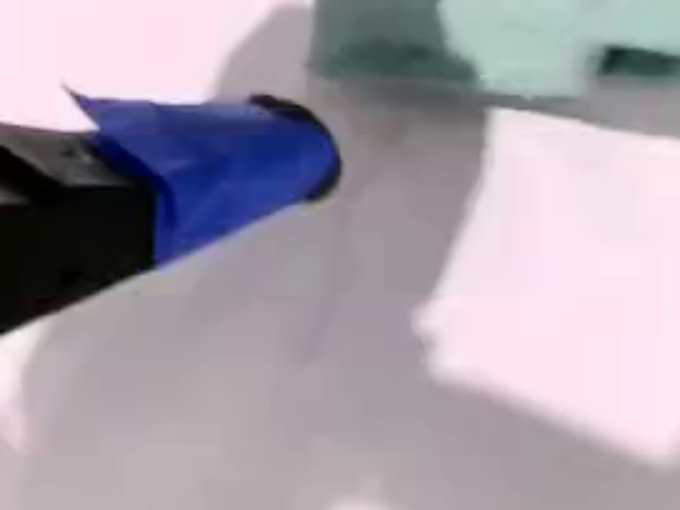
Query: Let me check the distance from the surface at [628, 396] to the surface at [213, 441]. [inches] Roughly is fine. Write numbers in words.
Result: two inches
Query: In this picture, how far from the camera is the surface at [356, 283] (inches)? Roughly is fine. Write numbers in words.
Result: five inches
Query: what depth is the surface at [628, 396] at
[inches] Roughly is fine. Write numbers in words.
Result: four inches
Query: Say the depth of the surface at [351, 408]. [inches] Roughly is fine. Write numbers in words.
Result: five inches
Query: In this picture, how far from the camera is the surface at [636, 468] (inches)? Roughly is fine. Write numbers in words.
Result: four inches
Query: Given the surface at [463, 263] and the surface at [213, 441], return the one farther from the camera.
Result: the surface at [213, 441]
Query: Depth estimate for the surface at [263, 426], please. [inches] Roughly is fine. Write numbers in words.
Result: five inches
